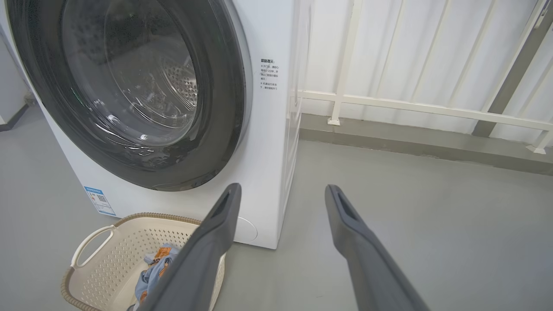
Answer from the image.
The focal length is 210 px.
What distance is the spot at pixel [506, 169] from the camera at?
Around 40.1 in
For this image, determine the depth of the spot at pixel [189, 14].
Around 11.3 in
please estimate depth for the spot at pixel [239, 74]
Around 12.1 in
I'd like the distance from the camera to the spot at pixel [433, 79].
Around 40.5 in
